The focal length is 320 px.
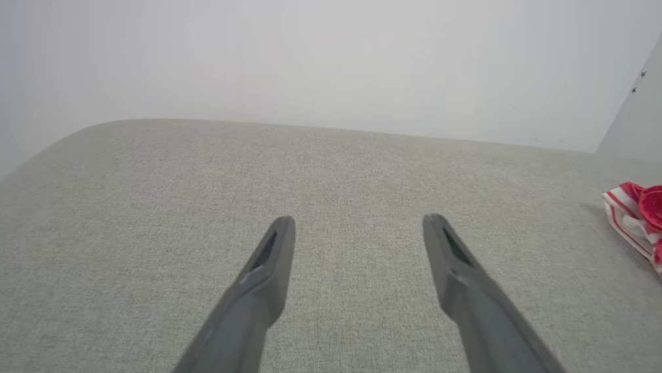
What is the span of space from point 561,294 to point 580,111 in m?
0.64

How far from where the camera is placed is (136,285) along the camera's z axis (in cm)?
23.6

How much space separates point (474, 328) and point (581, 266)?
0.27 metres

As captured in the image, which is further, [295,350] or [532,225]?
[532,225]

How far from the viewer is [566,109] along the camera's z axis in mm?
665

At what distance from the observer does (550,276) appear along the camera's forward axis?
25.0 centimetres

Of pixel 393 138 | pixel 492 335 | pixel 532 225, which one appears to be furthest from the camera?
pixel 393 138

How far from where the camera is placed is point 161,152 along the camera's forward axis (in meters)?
0.40

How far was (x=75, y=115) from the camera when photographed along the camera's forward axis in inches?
25.66

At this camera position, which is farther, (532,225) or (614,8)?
(614,8)

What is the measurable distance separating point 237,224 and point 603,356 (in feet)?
0.96

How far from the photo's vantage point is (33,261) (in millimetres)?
256

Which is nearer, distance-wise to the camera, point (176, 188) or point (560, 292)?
point (560, 292)

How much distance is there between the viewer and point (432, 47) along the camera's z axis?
1.934ft

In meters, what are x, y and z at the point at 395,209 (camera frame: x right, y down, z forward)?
(0.062, 0.021, 0.307)

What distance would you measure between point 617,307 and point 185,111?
705 millimetres

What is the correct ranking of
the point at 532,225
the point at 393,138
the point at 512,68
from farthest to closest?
1. the point at 512,68
2. the point at 393,138
3. the point at 532,225

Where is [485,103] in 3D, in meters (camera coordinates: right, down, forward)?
(0.329, -0.179, 0.654)

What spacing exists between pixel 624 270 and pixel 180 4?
704 mm

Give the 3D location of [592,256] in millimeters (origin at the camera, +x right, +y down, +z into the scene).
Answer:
(238, 64, 270)

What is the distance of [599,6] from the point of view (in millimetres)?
546

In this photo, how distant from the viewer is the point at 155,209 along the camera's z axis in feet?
1.00

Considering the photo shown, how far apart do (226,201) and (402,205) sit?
0.17 meters
